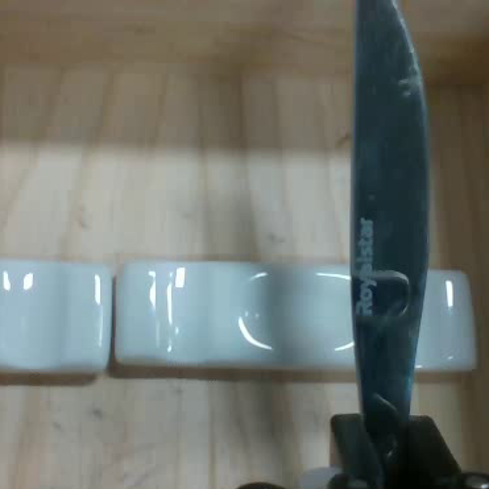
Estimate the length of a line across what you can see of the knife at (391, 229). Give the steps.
Real size ≈ 1.7 cm
Edges: (351, 229), (429, 229)
Apparent size = 429 - 351 = 78 px
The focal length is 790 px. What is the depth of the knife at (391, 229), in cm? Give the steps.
Distance from the camera = focal length · real size / apparent size = 790 · 1.7 / 78 = 17.2 cm
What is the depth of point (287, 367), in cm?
24.7
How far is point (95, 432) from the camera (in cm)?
24.1
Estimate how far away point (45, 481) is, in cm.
23.4
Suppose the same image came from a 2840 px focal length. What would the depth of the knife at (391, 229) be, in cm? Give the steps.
Distance from the camera = focal length · real size / apparent size = 2840 · 1.7 / 78 = 61.9 cm
